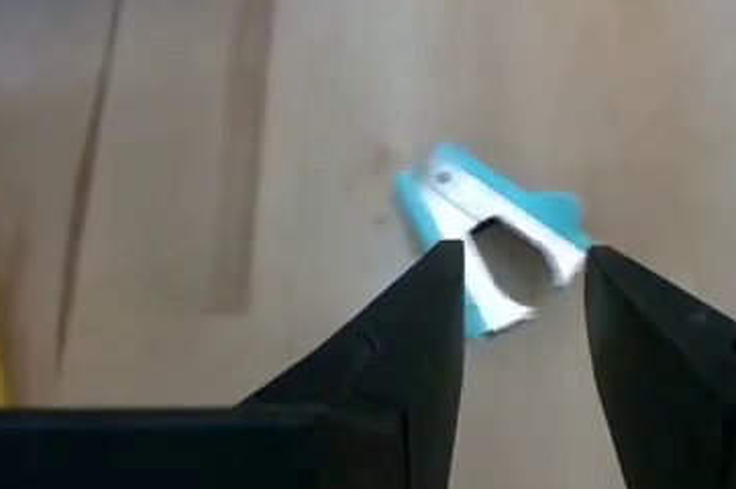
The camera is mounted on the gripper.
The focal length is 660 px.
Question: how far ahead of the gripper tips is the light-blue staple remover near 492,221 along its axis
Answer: About 73 mm along the axis.

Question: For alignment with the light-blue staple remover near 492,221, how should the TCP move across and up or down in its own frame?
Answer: Shift 3 mm left and 25 mm down.

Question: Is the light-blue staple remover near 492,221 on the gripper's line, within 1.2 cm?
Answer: Nope.

